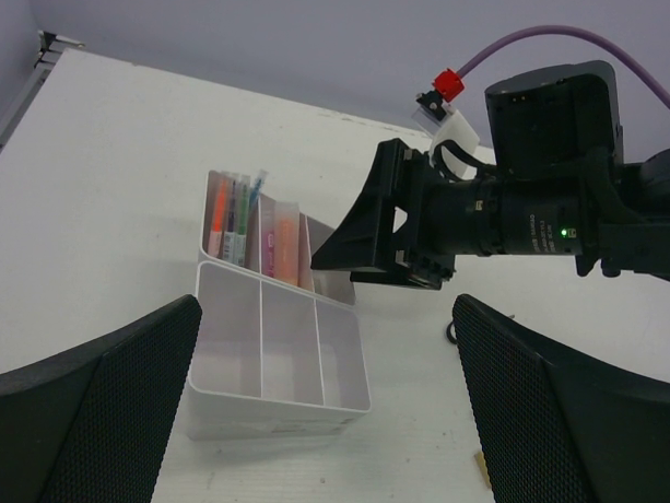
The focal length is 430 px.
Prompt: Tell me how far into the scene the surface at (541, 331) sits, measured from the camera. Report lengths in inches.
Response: The camera is 21.6 inches from the surface at (541, 331).

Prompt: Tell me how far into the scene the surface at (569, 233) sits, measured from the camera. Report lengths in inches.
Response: The camera is 10.2 inches from the surface at (569, 233).

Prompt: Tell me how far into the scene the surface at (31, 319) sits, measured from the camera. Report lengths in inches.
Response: The camera is 14.8 inches from the surface at (31, 319).

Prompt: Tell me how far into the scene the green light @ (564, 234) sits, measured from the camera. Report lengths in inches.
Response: The camera is 10.3 inches from the green light @ (564, 234).

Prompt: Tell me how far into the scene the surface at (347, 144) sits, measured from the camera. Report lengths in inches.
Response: The camera is 26.1 inches from the surface at (347, 144).

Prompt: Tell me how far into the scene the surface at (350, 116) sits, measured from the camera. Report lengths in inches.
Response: The camera is 28.0 inches from the surface at (350, 116).

